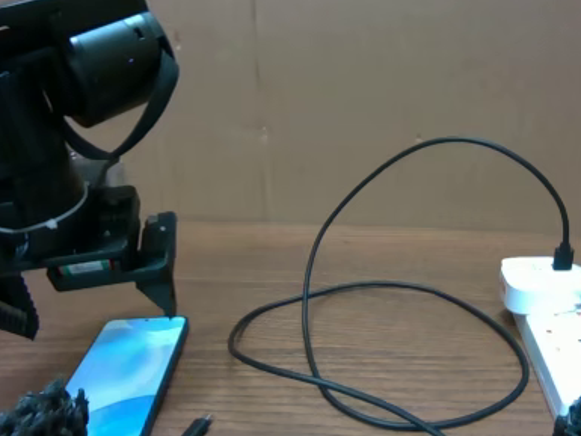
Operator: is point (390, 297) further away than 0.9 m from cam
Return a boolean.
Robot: False
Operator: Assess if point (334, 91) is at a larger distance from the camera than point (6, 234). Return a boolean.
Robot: True
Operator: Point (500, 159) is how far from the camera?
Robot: 0.560 m.
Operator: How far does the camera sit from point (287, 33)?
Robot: 0.570 m.
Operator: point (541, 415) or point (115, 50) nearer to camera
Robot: Point (115, 50).
